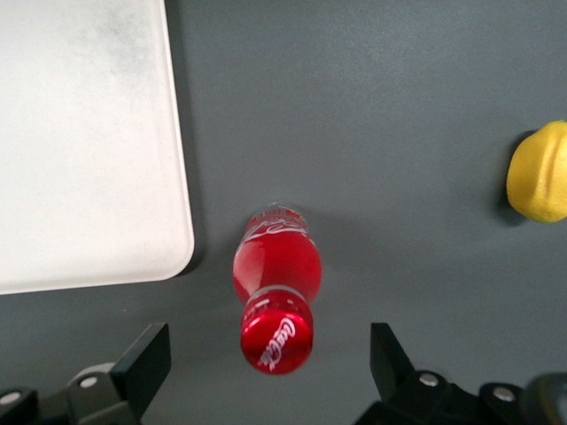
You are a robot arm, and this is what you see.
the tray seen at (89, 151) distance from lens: 281 mm.
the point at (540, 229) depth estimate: 313 mm.
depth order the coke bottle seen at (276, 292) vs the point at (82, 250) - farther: The point at (82, 250).
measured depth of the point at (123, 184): 286 mm.
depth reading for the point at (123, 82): 274 mm.
